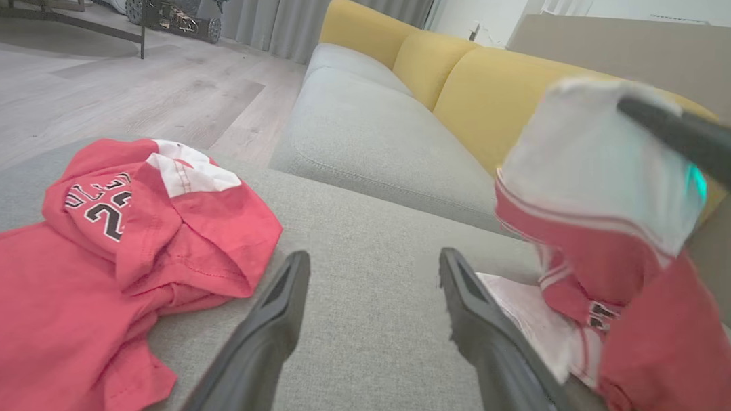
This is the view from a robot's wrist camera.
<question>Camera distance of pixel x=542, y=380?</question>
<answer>0.06 meters</answer>
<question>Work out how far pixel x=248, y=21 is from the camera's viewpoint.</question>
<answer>3.30 meters</answer>
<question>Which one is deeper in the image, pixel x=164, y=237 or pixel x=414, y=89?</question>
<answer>Pixel x=414, y=89</answer>
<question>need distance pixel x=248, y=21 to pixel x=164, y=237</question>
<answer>3.71 meters</answer>
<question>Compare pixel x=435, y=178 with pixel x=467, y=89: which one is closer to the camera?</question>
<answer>Pixel x=435, y=178</answer>
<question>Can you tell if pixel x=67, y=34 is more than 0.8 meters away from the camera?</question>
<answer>Yes</answer>
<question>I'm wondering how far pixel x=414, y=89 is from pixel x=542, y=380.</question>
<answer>2.05 meters</answer>
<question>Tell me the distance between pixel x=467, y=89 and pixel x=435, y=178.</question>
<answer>0.80 meters</answer>
